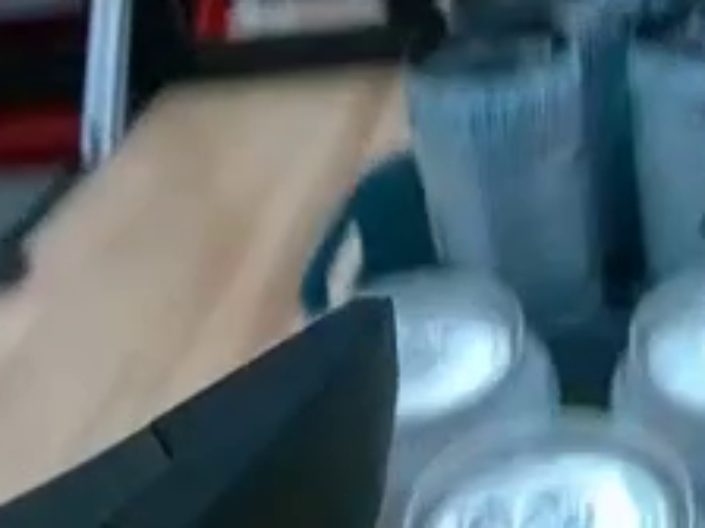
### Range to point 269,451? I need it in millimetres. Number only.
75

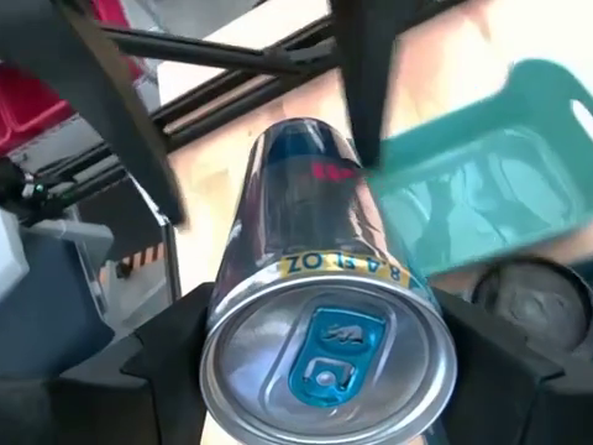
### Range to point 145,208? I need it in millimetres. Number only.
1740

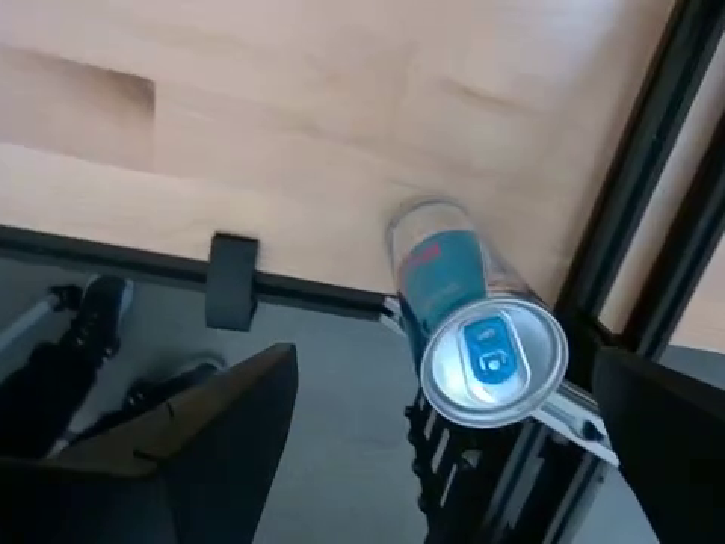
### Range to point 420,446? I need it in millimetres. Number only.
490

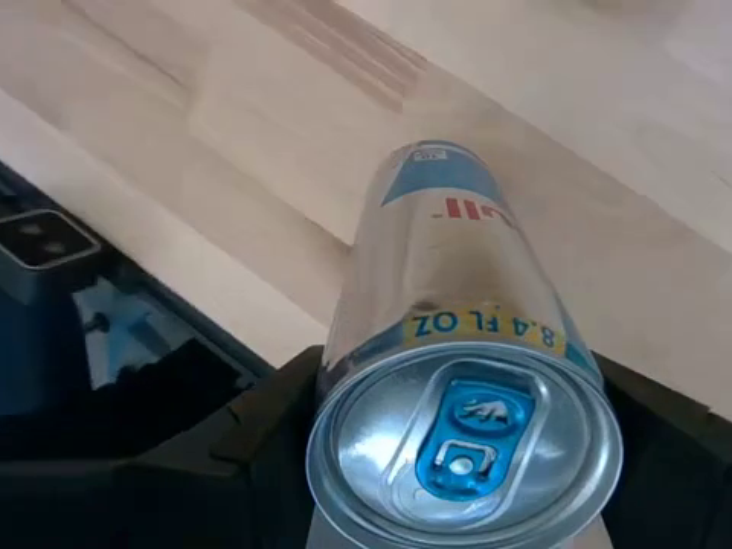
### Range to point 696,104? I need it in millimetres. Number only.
178

